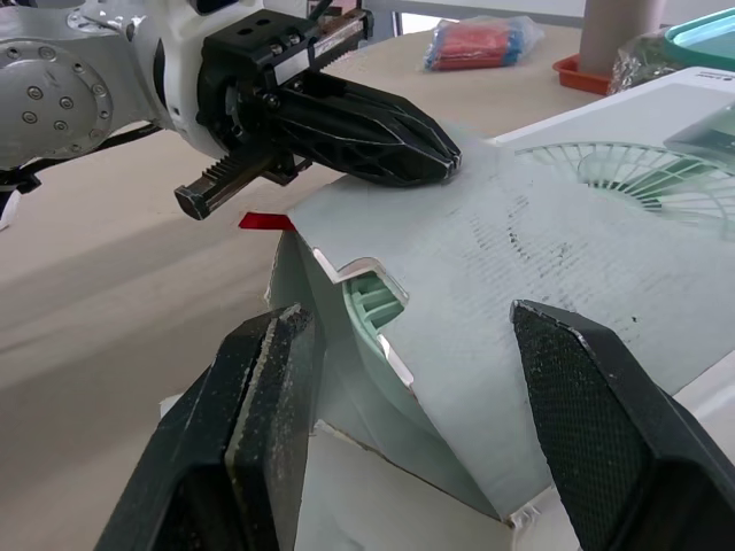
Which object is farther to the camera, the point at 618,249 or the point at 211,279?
the point at 211,279

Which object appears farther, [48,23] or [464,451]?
[48,23]

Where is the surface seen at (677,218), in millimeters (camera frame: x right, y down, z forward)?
(100, -19, 143)

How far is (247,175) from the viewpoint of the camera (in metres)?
0.185

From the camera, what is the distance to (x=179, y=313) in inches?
10.70

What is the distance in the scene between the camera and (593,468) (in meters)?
0.070

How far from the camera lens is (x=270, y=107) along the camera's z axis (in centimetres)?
17.5

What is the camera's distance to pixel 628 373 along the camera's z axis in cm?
6.8

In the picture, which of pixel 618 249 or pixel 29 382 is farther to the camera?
pixel 29 382

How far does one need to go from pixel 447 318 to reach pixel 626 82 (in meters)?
0.349

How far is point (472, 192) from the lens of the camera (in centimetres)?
16.1

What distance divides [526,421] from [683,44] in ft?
1.103

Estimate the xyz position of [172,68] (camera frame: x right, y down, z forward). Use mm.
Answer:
(-75, -81, 175)

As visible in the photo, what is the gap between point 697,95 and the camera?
210 mm

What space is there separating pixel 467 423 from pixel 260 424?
5.3cm

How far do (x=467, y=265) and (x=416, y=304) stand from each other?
0.022m

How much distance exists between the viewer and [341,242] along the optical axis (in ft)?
0.517
